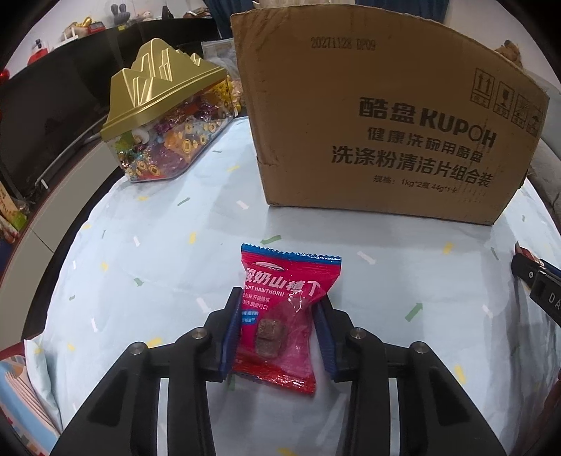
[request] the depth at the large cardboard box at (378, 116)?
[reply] Along the camera's viewing axis, the large cardboard box at (378, 116) is 9.9 cm out.
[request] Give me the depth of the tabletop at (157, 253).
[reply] From the viewpoint of this photo, the tabletop at (157, 253) is 16.8 cm away.
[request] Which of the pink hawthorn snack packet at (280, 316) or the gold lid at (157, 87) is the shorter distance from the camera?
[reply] The nearer to the camera, of the pink hawthorn snack packet at (280, 316) and the gold lid at (157, 87), is the pink hawthorn snack packet.
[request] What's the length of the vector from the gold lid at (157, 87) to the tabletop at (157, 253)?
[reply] The straight-line distance between the gold lid at (157, 87) and the tabletop at (157, 253) is 18.8 cm.
